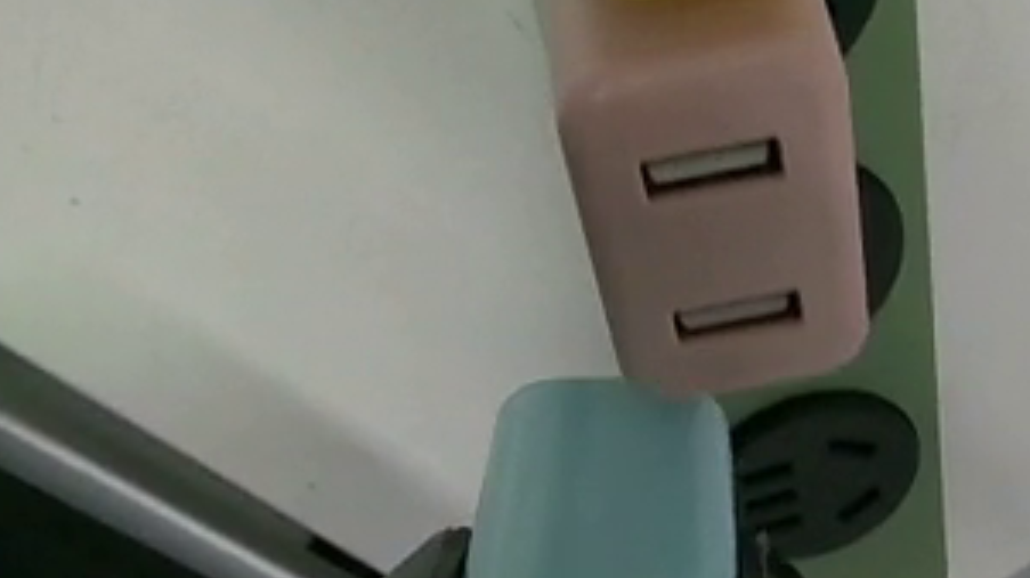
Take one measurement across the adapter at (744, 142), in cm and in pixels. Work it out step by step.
Real size ≈ 2.5 cm
Opposite edges: (569, 170), (849, 126)
Apparent size = √((849 − 569)² + (170 − 126)²) = 283 px
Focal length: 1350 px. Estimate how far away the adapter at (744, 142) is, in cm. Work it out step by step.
Depth = focal length × real size / apparent size = 1350 × 2.5 / 283 = 11.9 cm
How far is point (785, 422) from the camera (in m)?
0.211
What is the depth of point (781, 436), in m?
0.212
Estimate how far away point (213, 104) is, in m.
0.192
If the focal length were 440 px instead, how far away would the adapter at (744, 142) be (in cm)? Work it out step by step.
Depth = focal length × real size / apparent size = 440 × 2.5 / 283 = 3.9 cm
